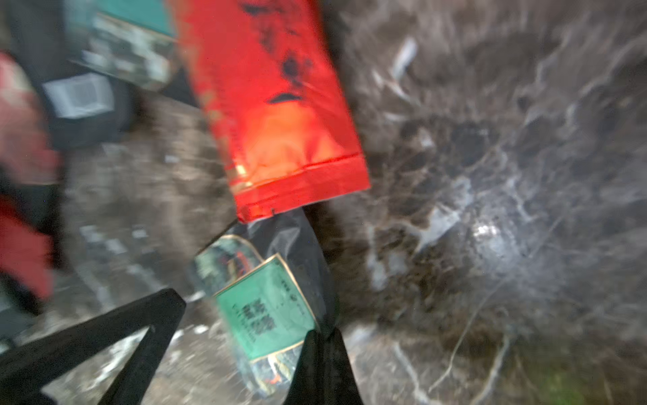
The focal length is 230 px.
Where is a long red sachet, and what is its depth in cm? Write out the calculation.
Location: (264, 78)
Edge pixels: (206, 113), (335, 72)
Size in pixels = sqrt((335 - 206)^2 + (113 - 72)^2) = 135 px
True size: about 4.8 cm
Distance = focal length * true size / size in pixels = 230 * 4.8 / 135 = 8.2 cm
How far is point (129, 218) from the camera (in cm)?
13.7
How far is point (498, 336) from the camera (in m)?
0.088
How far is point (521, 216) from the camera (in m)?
0.076
